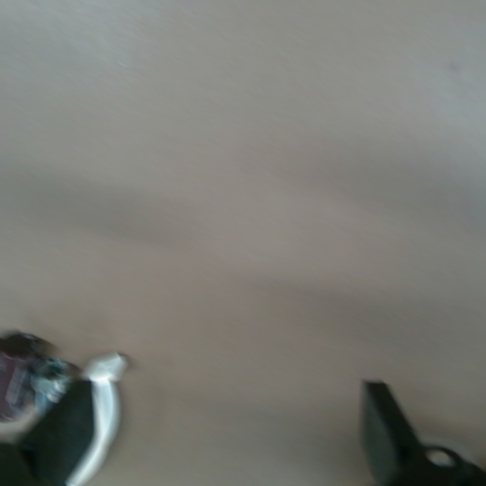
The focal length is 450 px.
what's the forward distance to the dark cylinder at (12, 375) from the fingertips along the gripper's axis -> 15.5 cm or so.
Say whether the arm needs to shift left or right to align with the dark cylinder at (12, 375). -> Looks like left.
